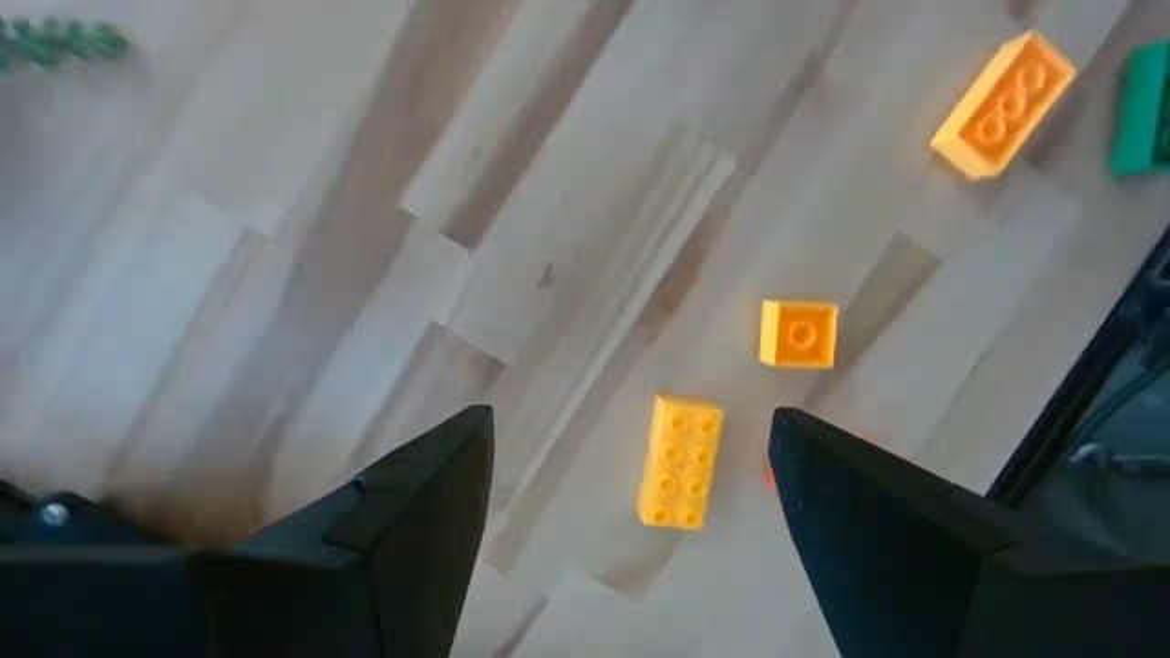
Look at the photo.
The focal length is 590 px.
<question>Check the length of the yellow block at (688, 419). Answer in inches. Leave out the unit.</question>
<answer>2.6</answer>
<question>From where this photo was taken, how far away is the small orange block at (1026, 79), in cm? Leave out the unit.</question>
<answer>29.3</answer>
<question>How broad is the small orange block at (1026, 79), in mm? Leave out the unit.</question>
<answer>36</answer>
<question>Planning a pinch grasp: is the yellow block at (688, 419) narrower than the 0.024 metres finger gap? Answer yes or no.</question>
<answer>no</answer>
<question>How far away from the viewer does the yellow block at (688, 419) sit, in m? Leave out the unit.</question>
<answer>0.296</answer>
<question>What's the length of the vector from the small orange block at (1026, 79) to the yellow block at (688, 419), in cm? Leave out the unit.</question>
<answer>24.0</answer>
